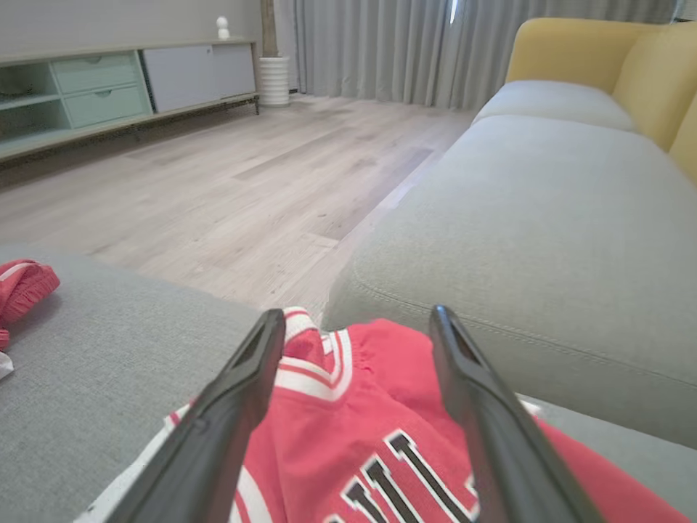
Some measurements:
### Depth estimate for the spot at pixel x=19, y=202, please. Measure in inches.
57.1 inches

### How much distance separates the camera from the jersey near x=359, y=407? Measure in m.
0.196 meters

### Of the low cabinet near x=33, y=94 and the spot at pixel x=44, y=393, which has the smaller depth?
The spot at pixel x=44, y=393

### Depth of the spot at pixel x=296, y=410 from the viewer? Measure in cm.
18.1 centimeters

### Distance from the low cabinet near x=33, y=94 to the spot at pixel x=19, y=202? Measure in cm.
57.7 centimeters

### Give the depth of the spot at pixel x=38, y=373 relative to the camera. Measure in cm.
24.6 centimeters

